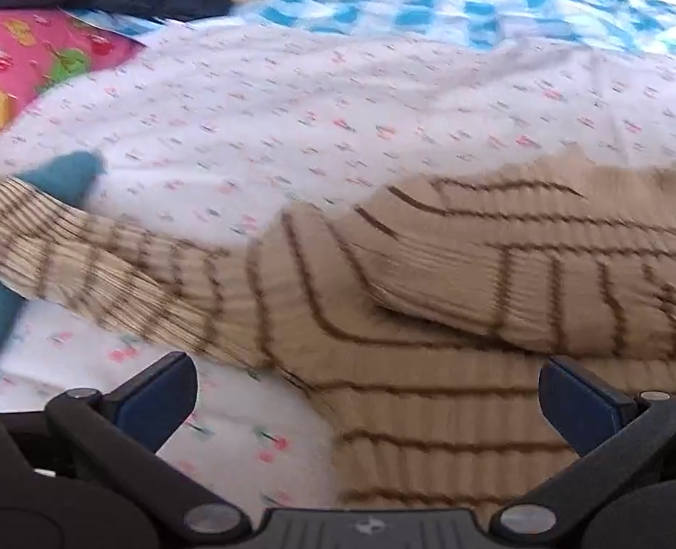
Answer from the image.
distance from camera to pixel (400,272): 0.281 m
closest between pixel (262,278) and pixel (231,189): pixel (262,278)
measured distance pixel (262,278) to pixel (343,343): 0.057 m
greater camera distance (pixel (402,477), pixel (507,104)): pixel (507,104)
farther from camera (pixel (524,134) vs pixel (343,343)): pixel (524,134)
